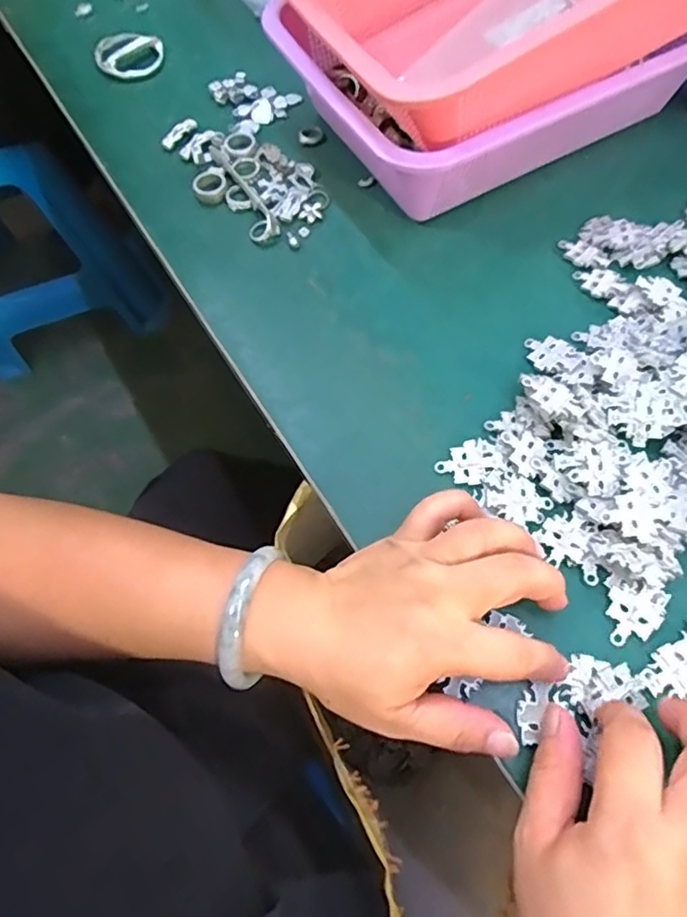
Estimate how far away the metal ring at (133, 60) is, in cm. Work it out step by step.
Endpoints: (93, 57), (164, 57)
True span ≈ 6.5 cm
Span in the image = 164 - 93 = 71 px
Focal length ≈ 590 px
Distance = focal length · true span / span in the image = 590 · 6.5 / 71 = 54.0 cm
